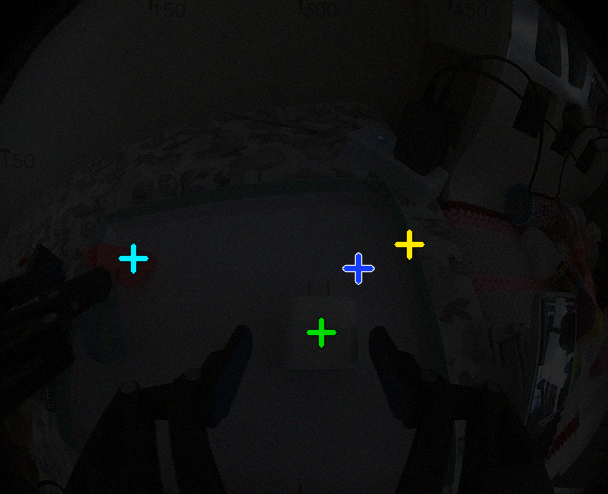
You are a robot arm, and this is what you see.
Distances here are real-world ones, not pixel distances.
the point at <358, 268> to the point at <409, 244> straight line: 0.042 m
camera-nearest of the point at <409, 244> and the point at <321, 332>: the point at <321, 332>
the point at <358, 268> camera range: 0.171 m
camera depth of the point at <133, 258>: 0.144 m
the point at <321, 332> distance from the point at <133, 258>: 0.150 m
